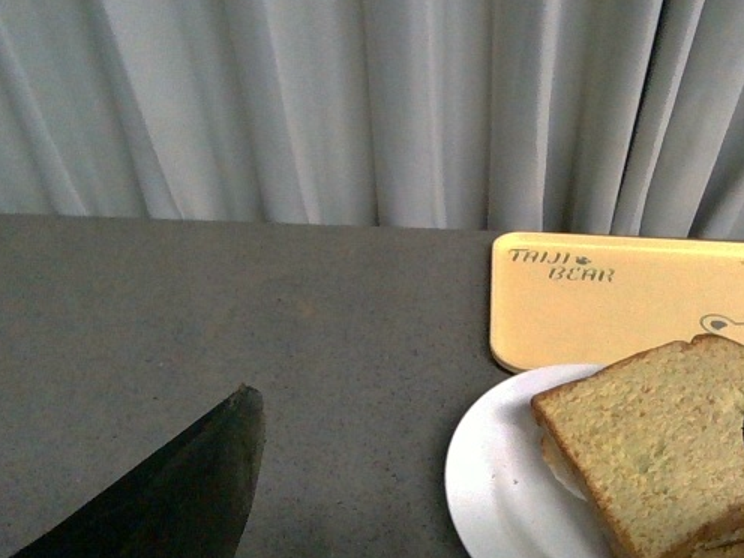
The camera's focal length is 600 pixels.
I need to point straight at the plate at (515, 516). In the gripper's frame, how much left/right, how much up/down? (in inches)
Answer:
Move the gripper 1.3 inches to the right and 9.1 inches down.
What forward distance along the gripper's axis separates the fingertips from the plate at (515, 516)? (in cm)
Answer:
About 16.2 centimeters.
